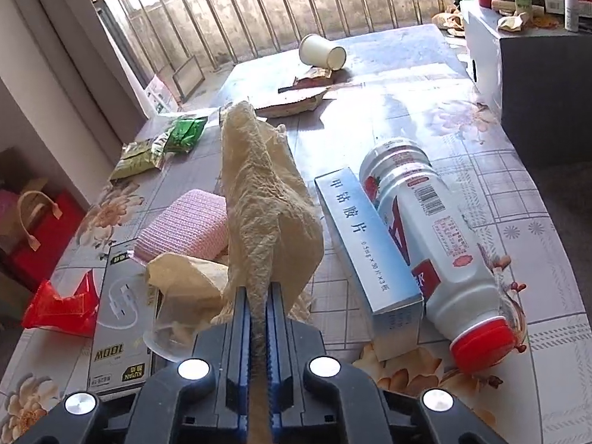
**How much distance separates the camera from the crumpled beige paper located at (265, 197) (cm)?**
13.6 cm

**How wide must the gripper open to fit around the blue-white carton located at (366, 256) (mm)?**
34 mm

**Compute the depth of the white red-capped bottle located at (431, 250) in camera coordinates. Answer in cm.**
21.7 cm

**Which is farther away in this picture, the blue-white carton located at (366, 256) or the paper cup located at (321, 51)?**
the paper cup

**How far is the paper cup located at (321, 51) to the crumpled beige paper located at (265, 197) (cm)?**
64.5 cm

